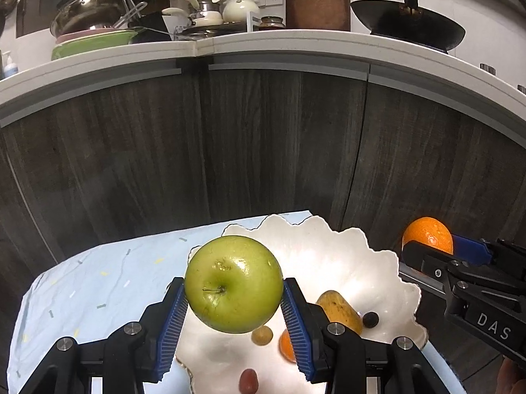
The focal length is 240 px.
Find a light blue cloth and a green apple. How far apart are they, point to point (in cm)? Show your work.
Light blue cloth: pixel (103, 288), depth ≈ 31.4 cm
Green apple: pixel (233, 280), depth ≈ 9.8 cm
Difference in the image plane ≈ 21.2 cm
Depth difference = 31.4 − 9.8 = 21.6 cm
Straight-line distance = √(difference in the image plane² + depth difference²) = √(21.2² + 21.6²) = 30.3 cm
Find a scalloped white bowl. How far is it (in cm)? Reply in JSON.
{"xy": [324, 258], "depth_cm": 31.9}
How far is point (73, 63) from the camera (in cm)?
26.4
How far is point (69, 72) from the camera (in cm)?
26.6
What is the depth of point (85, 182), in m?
0.40
